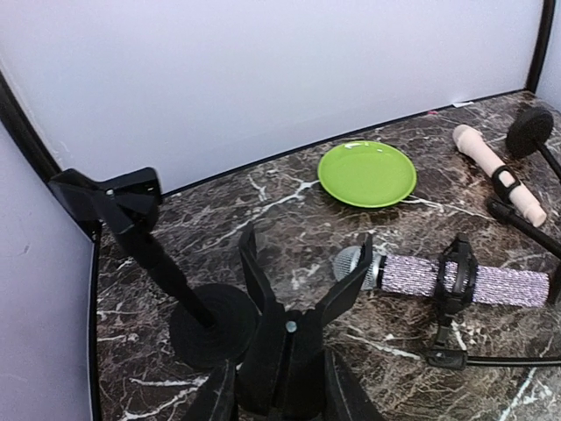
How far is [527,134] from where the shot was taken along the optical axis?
0.376m

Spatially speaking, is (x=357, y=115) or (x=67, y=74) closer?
(x=67, y=74)

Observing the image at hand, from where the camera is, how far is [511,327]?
0.255 m

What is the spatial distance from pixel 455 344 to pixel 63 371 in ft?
1.580

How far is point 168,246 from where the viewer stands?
425 mm

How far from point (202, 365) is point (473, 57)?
777 mm

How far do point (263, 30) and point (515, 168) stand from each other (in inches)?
19.16

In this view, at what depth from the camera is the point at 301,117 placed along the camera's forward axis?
51.6 cm

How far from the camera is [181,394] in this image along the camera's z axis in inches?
10.97

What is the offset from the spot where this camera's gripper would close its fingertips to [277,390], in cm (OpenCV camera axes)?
(-0.1, 0.2, -0.9)

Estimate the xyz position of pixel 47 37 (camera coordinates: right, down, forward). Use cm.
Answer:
(-31.1, -24.1, 28.4)

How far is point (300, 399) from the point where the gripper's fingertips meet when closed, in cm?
1.6

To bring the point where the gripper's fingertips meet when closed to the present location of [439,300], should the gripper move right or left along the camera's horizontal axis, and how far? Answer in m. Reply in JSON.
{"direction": "right", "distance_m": 0.157}

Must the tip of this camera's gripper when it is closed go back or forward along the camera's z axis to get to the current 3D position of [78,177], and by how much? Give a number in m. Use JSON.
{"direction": "forward", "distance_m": 0.067}

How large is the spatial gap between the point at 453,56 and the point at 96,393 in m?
0.878

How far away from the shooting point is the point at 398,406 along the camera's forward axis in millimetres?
237

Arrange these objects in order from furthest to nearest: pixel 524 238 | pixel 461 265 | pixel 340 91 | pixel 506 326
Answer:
pixel 340 91 → pixel 524 238 → pixel 506 326 → pixel 461 265

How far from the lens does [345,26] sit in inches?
16.41

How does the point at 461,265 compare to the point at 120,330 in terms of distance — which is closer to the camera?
the point at 461,265

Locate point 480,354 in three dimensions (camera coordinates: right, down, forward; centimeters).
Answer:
(22.6, 15.5, 24.8)

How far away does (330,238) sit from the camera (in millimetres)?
390

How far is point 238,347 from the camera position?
296 millimetres

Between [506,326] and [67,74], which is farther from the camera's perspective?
[67,74]

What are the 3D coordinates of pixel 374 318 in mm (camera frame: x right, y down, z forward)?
(112, 118, 306)

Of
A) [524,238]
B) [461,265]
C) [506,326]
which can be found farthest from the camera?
[524,238]

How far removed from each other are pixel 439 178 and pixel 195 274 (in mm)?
395

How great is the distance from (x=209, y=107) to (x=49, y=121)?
0.864 feet
